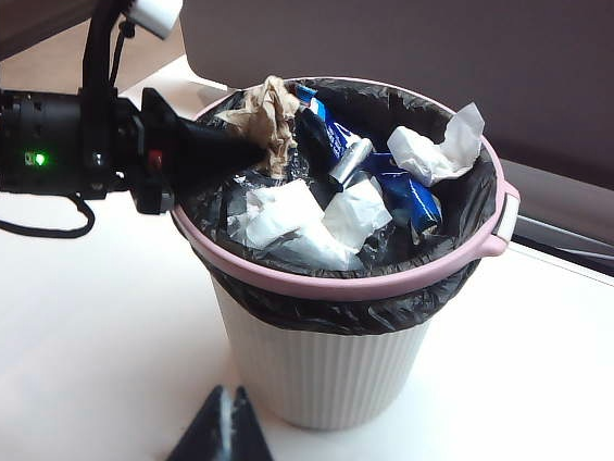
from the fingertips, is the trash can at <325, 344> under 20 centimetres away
no
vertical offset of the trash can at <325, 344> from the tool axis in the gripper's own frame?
19.1 centimetres down
